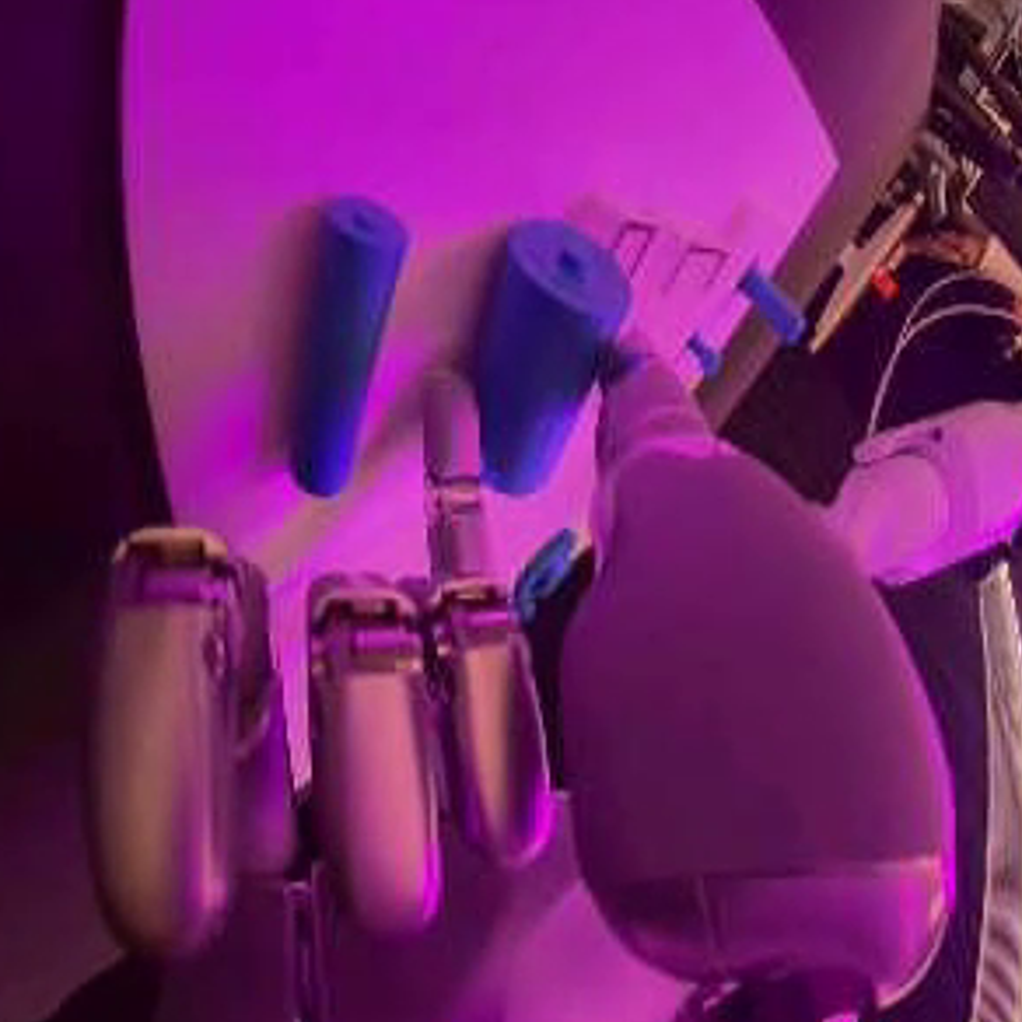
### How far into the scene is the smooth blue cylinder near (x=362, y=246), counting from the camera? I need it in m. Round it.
Roughly 0.07 metres.

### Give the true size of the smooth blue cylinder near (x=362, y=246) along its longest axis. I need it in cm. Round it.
Around 5 centimetres, longest side.

